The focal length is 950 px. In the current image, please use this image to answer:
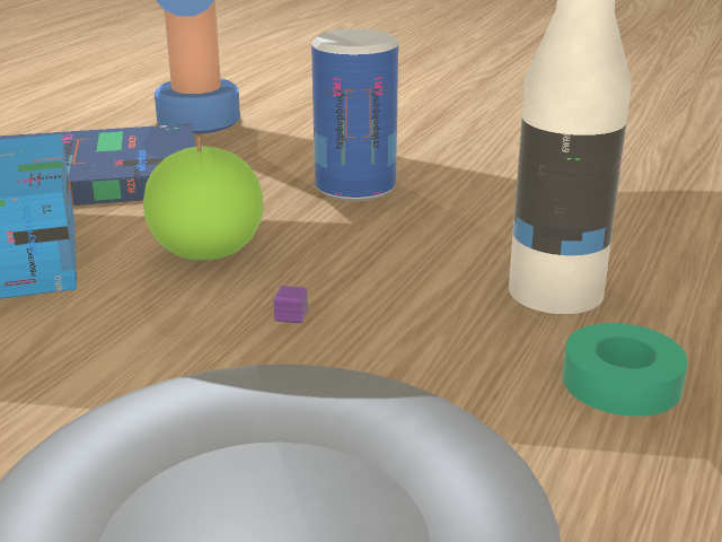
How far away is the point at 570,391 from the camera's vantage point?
1.672ft

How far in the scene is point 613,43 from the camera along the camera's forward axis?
0.53 m

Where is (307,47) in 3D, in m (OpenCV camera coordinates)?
(-0.067, -0.280, 1.191)

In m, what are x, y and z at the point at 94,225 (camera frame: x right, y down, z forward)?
(-0.200, -0.034, 0.707)

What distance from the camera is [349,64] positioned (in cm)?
69.4

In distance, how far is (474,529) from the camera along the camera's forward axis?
402 millimetres

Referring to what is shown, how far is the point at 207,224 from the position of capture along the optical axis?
0.61 metres

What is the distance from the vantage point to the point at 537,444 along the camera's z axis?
0.47 m

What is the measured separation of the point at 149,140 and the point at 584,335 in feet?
1.47

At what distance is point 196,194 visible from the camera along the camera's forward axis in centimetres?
60.7

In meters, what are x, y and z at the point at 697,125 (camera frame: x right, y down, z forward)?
(0.321, -0.138, 0.911)

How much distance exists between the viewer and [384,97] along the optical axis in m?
0.71

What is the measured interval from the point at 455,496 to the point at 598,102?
0.24m

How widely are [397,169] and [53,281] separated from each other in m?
0.32

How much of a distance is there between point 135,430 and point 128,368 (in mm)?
78

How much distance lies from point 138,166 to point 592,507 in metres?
0.48

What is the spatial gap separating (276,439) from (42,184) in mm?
248

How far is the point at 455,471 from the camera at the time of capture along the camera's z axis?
43.4 centimetres
